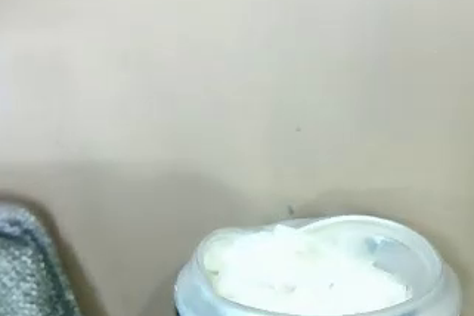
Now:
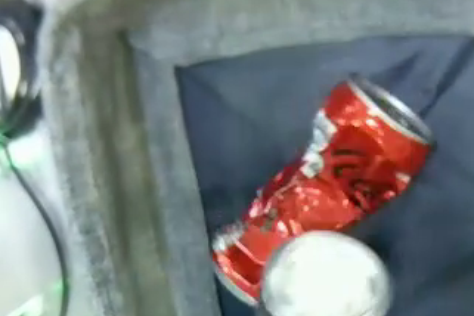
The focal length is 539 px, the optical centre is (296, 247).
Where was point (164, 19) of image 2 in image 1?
out of view
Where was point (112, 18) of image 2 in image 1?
out of view
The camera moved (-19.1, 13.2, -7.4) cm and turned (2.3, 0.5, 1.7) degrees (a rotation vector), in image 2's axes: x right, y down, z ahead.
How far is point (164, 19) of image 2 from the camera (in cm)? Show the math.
Same point in image 1: out of view, so can't triangulate
Estimated depth ≈ 26.1 cm
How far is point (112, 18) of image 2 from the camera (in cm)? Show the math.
Same point in image 1: out of view, so can't triangulate
Estimated depth ≈ 24.6 cm
